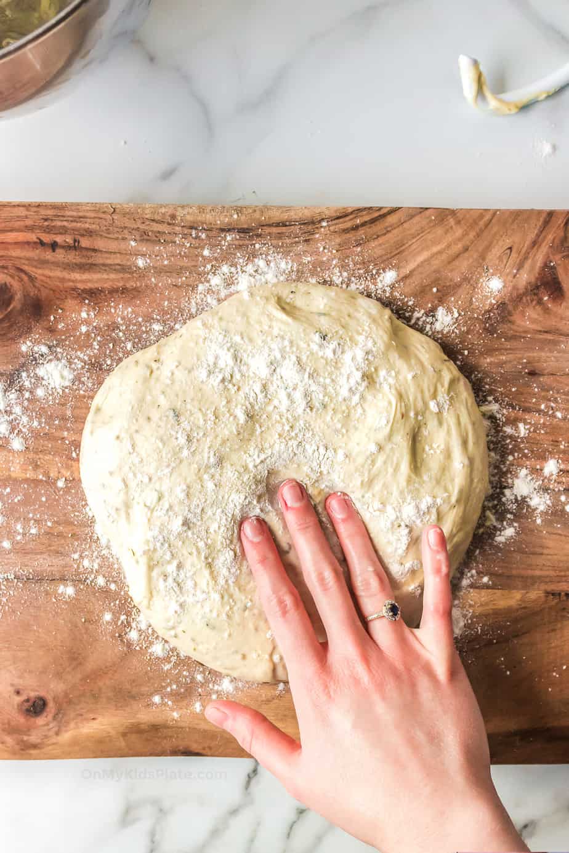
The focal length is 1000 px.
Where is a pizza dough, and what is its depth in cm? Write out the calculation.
Pixel: (269, 433)
Endpoints: (105, 532), (456, 372)
Span in the image = sqrt((456 - 105)^2 + (532 - 372)^2) = 386 px
True span ≈ 18.5 cm
Depth = focal length * true span / span in the image = 1000 * 18.5 / 386 = 47.9 cm
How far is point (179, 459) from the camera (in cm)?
47.4
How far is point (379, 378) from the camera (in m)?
0.48
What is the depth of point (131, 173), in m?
0.55
